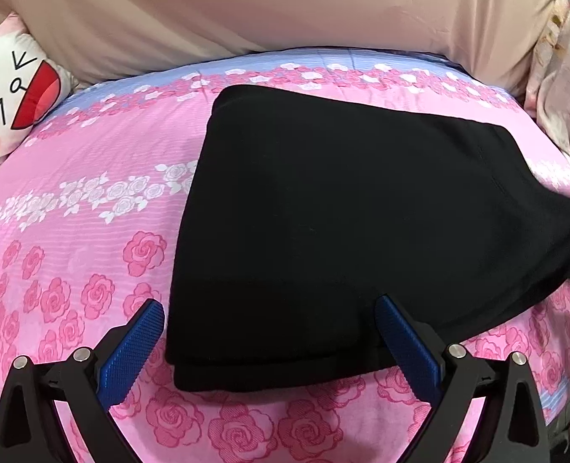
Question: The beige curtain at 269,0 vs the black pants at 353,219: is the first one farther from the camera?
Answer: yes

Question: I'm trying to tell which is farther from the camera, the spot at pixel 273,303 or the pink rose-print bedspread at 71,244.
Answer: I think the pink rose-print bedspread at 71,244.

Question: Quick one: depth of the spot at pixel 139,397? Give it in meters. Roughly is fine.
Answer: Looks like 0.10 m.

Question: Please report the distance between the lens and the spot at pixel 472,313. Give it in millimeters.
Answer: Around 113 mm.

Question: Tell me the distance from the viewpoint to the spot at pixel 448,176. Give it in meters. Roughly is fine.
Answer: 0.16 m or so.

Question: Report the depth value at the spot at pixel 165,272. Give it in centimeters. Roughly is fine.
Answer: 16 cm, roughly.

